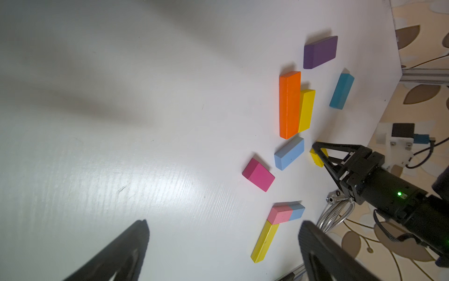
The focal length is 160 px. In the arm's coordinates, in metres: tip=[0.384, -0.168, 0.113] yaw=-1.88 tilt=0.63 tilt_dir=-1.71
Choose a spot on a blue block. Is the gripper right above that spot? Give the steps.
Blue block: at (292, 149)
Spot straight below the gripper: (172, 162)
Offset right in the image ~ 0.192 m
Offset up in the image ~ -0.028 m, after correcting for the viewing angle (in raw pixels, the point is above the landing spot)
Image right, in the arm's axes = (cos(yaw), sin(yaw)) = (cos(-1.88), sin(-1.88)) = (-0.304, -0.953)
Image up, in the arm's axes = (-sin(yaw), cos(yaw)) = (0.953, -0.304)
Move = offset right * image right + offset up * image up = 0.192 * (-0.304, -0.953) + (-0.028) * (0.953, -0.304) = (-0.085, -0.174) m
New position = tip + move = (0.384, -0.168) + (-0.085, -0.174) = (0.299, -0.342) m
Distance to move = sqrt((-0.085)**2 + (-0.174)**2) = 0.194 m
Lined up (within 0.02 m)? 0.194 >= 0.02, so no
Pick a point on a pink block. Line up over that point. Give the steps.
Pink block: at (255, 173)
Spot straight below the gripper: (172, 162)
Offset right in the image ~ 0.110 m
Offset up in the image ~ -0.043 m
Image right, in the arm's axes = (cos(yaw), sin(yaw)) = (cos(-1.88), sin(-1.88)) = (-0.304, -0.953)
Image up, in the arm's axes = (-sin(yaw), cos(yaw)) = (0.953, -0.304)
Move = offset right * image right + offset up * image up = 0.110 * (-0.304, -0.953) + (-0.043) * (0.953, -0.304) = (-0.074, -0.092) m
New position = tip + move = (0.384, -0.168) + (-0.074, -0.092) = (0.310, -0.260) m
Distance to move = sqrt((-0.074)**2 + (-0.092)**2) = 0.118 m
Lined up before the move (within 0.02 m)? 0.118 >= 0.02, so no
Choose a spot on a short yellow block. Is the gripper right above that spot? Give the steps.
Short yellow block: at (269, 230)
Spot straight below the gripper: (172, 162)
Offset right in the image ~ 0.167 m
Offset up in the image ~ -0.192 m
Image right, in the arm's axes = (cos(yaw), sin(yaw)) = (cos(-1.88), sin(-1.88)) = (-0.304, -0.953)
Image up, in the arm's axes = (-sin(yaw), cos(yaw)) = (0.953, -0.304)
Move = offset right * image right + offset up * image up = 0.167 * (-0.304, -0.953) + (-0.192) * (0.953, -0.304) = (-0.234, -0.101) m
New position = tip + move = (0.384, -0.168) + (-0.234, -0.101) = (0.150, -0.269) m
Distance to move = sqrt((-0.234)**2 + (-0.101)**2) = 0.255 m
Lined up (within 0.02 m)? 0.255 >= 0.02, so no
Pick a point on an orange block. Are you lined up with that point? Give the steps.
Orange block: at (290, 79)
Spot straight below the gripper: (172, 162)
Offset right in the image ~ 0.159 m
Offset up in the image ~ 0.076 m
Image right, in the arm's axes = (cos(yaw), sin(yaw)) = (cos(-1.88), sin(-1.88)) = (-0.304, -0.953)
Image up, in the arm's axes = (-sin(yaw), cos(yaw)) = (0.953, -0.304)
Move = offset right * image right + offset up * image up = 0.159 * (-0.304, -0.953) + 0.076 * (0.953, -0.304) = (0.024, -0.175) m
New position = tip + move = (0.384, -0.168) + (0.024, -0.175) = (0.408, -0.343) m
Distance to move = sqrt(0.024**2 + (-0.175)**2) = 0.177 m
Lined up (within 0.02 m)? 0.177 >= 0.02, so no
